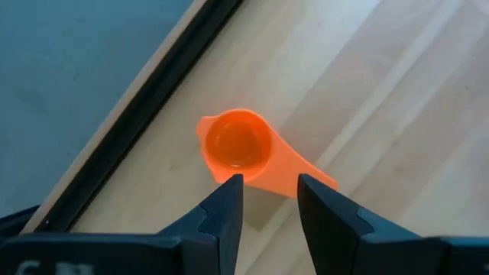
side-to-side offset of the orange cup at [238, 145] from fingertips
Measure in millimetres. Tell me briefly.
It's 18 mm to the left.
What advance is still needed to bring the fingertips level with the orange cup at [238, 145], in millimetres? Tell me briefly.
114 mm from the fingertips.
